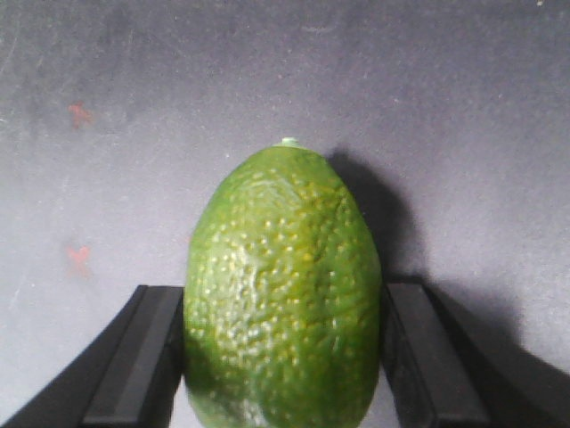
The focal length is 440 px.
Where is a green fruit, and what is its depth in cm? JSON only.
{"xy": [281, 293], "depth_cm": 9.9}
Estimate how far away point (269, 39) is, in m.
0.147
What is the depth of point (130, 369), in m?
0.085
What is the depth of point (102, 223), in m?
0.167
